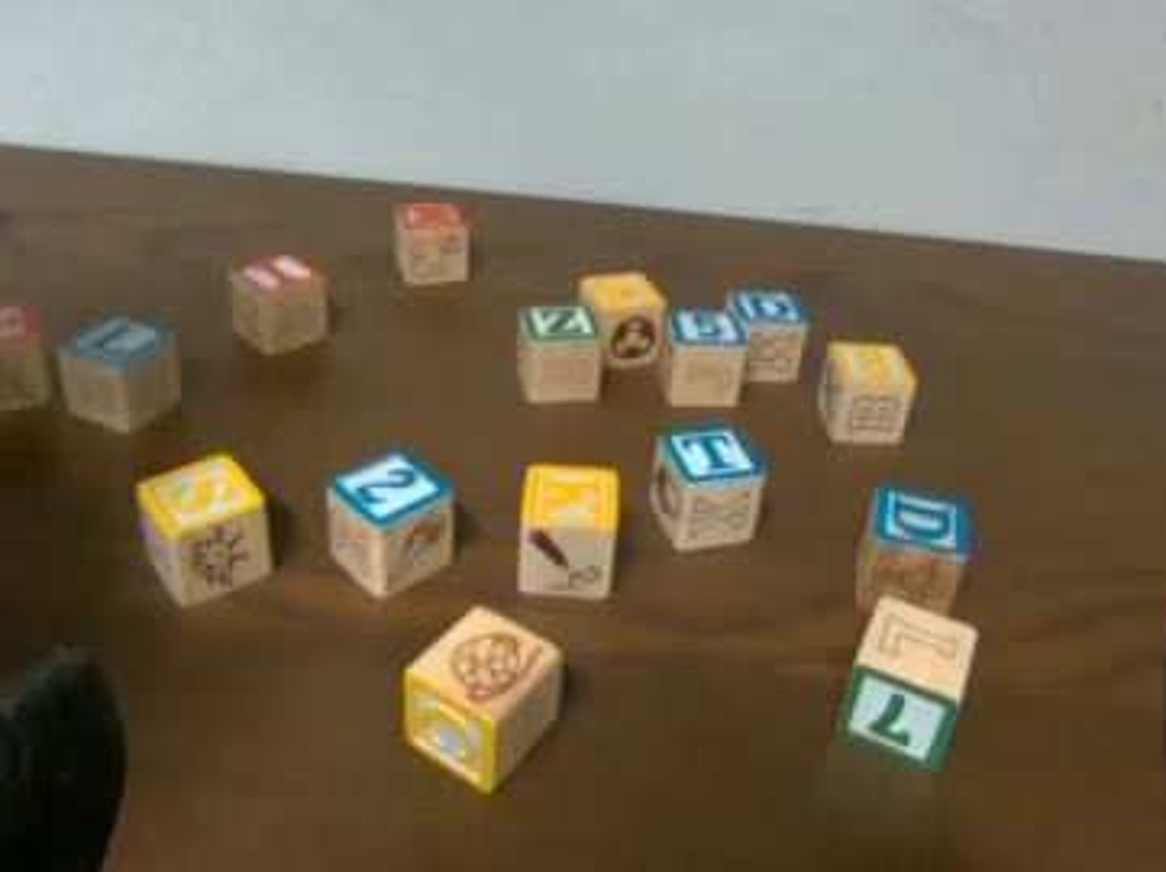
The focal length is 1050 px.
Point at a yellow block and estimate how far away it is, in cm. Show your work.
Location: (570, 495)
Endpoints: (524, 497), (618, 497)
Size in pixels = 618 - 524 = 94 px
True size ≈ 3.0 cm
Depth = focal length × true size / size in pixels = 1050 × 3.0 / 94 = 33.5 cm
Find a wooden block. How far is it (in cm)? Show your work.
Location: (486, 676)
Endpoints: (430, 756), (531, 635)
Size in pixels = √((531 - 430)² + (756 - 635)²) = 158 px
True size ≈ 4.2 cm
Depth = focal length × true size / size in pixels = 1050 × 4.2 / 158 = 27.9 cm
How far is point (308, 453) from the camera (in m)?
0.389
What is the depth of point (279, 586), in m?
0.331
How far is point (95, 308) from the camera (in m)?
0.461
